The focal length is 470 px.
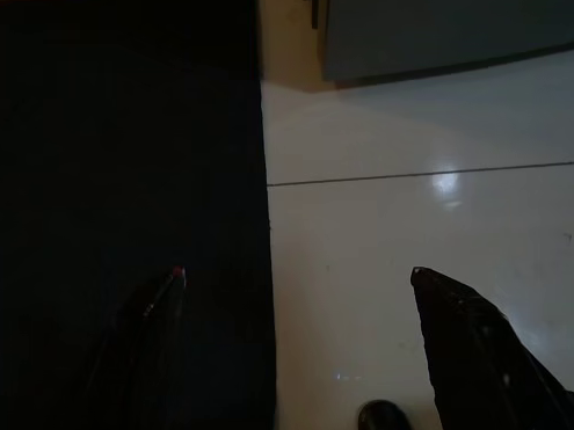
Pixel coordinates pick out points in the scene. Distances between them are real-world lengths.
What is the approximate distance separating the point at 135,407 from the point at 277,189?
23.72 inches

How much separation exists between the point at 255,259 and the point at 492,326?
0.574m

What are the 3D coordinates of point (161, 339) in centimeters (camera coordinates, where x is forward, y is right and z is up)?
(9.0, -2.5, -2.4)

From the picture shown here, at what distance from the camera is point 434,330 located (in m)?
0.100

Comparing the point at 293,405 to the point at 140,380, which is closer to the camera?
the point at 140,380

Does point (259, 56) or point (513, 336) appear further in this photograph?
point (259, 56)

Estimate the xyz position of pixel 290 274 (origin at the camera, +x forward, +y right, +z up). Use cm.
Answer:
(63.1, 0.5, -8.1)

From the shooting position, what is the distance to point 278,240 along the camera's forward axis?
2.126 feet

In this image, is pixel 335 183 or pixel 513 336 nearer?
pixel 513 336

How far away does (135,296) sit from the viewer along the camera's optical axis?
9.1cm

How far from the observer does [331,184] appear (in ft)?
2.175

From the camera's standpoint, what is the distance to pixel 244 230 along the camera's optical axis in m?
0.657

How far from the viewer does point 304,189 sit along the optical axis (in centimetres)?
66.5

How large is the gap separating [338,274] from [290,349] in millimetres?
118

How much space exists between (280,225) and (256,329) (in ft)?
0.483

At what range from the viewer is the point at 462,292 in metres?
0.090

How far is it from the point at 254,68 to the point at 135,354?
0.692 meters

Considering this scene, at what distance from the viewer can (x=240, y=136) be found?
2.259 feet

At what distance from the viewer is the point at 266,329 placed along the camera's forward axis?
2.015 ft

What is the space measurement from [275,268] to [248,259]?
4.1cm

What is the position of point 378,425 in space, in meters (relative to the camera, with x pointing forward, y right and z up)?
(0.552, 0.110, -0.253)
